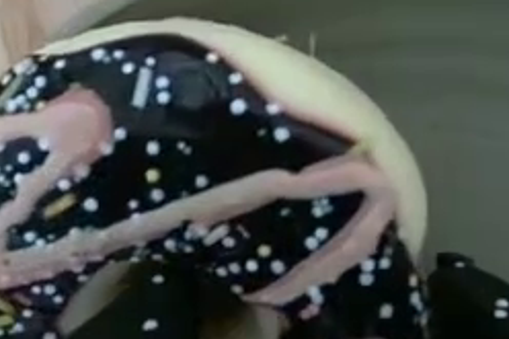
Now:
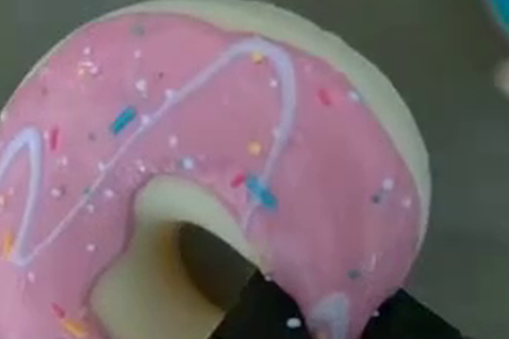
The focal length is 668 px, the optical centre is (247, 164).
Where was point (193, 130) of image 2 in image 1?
out of view
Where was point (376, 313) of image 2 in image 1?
on the gripper
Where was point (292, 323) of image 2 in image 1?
on the gripper
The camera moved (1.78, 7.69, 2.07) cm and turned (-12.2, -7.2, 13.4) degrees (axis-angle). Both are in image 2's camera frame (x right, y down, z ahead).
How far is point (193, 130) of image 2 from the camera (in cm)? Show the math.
In image 1: out of view, so can't triangulate
Estimated depth ≈ 9.1 cm
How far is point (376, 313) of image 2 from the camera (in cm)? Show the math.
In image 1: it moves with the camera, so can't triangulate
Estimated depth ≈ 8.2 cm
